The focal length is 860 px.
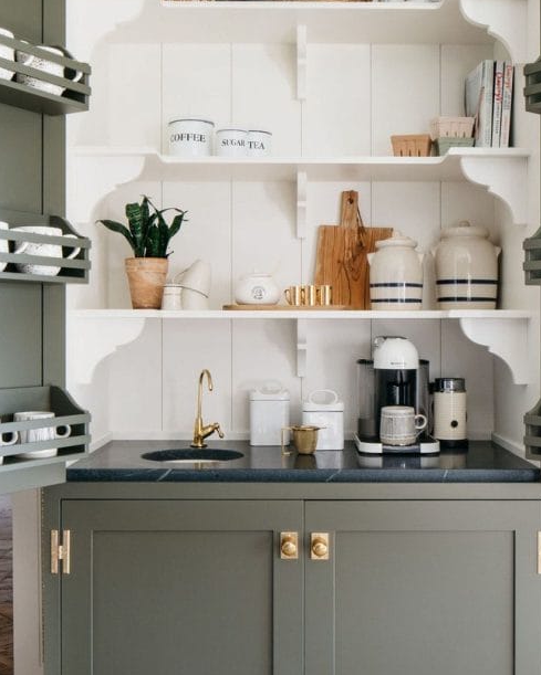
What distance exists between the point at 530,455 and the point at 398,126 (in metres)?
1.20

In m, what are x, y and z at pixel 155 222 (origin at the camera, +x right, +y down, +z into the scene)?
(-0.34, -0.35, 2.57)

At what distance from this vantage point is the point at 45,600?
221cm

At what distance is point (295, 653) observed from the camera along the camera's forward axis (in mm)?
2176

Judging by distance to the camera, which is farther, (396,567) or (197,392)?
(197,392)

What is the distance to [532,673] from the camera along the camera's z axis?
84.4 inches

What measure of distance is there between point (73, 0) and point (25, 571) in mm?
1790

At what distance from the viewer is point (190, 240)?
272 centimetres

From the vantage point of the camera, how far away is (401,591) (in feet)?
7.09

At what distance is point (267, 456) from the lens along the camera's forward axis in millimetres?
2415

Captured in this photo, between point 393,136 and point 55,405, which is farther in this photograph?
point 393,136

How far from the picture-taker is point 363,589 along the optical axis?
7.10ft

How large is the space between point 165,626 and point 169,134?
134 centimetres

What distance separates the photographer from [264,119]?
2.70m

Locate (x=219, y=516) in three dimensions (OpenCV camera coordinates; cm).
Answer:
(-12, 43, 217)

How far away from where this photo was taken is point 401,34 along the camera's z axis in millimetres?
2553

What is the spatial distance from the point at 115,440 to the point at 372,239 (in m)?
1.01

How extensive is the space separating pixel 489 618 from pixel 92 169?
5.07ft

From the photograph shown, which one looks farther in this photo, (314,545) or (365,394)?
(365,394)

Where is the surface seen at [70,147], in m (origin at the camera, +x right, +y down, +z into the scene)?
(-0.53, -0.50, 2.27)

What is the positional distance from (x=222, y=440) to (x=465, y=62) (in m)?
1.42
